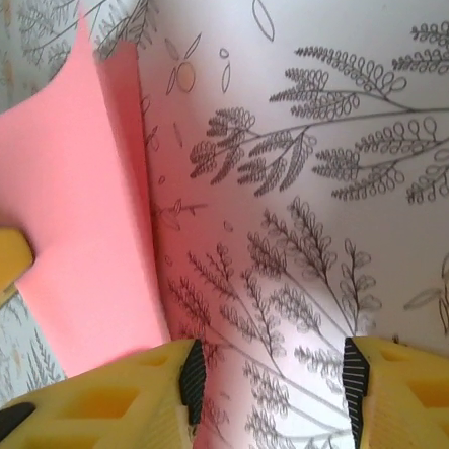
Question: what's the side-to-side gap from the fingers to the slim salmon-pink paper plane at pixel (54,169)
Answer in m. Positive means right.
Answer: -0.078

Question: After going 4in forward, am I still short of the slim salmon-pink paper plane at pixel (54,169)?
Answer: Nope

